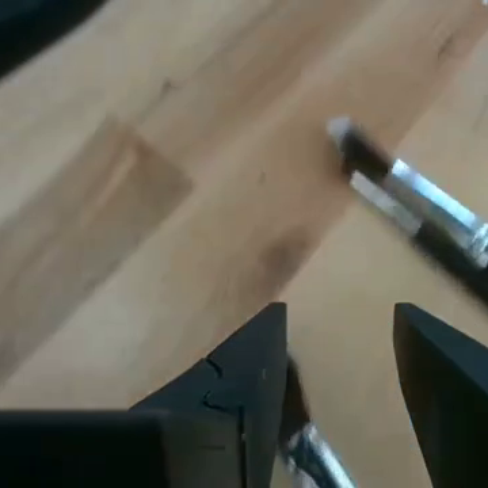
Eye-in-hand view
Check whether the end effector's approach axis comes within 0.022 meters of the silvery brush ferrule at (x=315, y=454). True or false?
false
